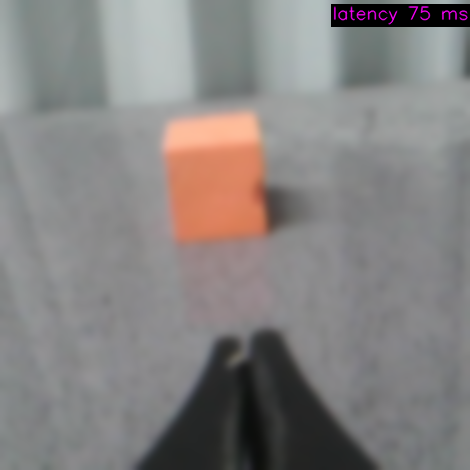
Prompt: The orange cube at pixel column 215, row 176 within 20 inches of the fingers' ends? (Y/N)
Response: Y

